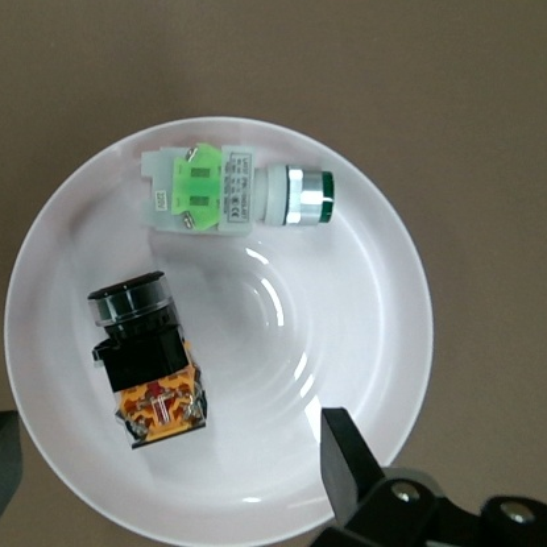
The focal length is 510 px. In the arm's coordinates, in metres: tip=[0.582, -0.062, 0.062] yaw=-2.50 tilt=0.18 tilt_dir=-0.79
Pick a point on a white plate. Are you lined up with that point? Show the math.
White plate: at (360, 310)
Where the gripper would land: (178, 385)
Error right in the image ≈ 0.082 m
Error up in the image ≈ 0.028 m
Image right, in the arm's axes = (cos(yaw), sin(yaw)) = (cos(-2.50), sin(-2.50)) = (-0.801, -0.598)
Image up, in the arm's axes = (-sin(yaw), cos(yaw)) = (0.598, -0.801)
Move = error right * image right + error up * image up = 0.082 * (-0.801, -0.598) + 0.028 * (0.598, -0.801) = (-0.049, -0.071) m
Target = tip + move = (0.582, -0.062) + (-0.049, -0.071) = (0.533, -0.133) m
Distance to move = sqrt((-0.049)^2 + (-0.071)^2) = 0.086 m
Lined up (within 0.02 m)? 0.086 >= 0.02, so no
